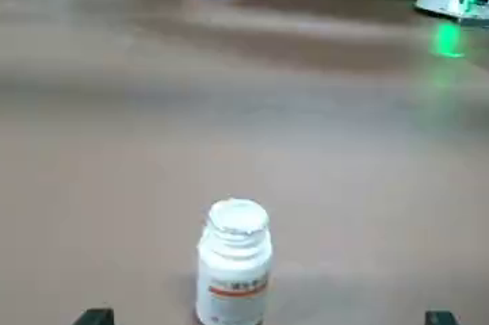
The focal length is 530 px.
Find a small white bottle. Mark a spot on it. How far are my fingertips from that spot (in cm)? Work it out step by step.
Where the fingertips would meet: pixel (272, 317), depth ≈ 15.6 cm
Small white bottle: pixel (236, 237), depth ≈ 22.8 cm
Forward = object depth - fingertip depth = 22.8 - 15.6 = 7.2 cm
Right of the fingertips ≈ -1.9 cm
Down from the fingertips ≈ -1.1 cm
Straight-line distance = sqrt(forward^2 + right^2 + down^2) = sqrt(7.2^2 + (-1.9)^2 + (-1.1)^2) = 7.5 cm
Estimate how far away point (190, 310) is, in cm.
25.5
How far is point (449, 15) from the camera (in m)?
1.140
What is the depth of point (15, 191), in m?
0.330
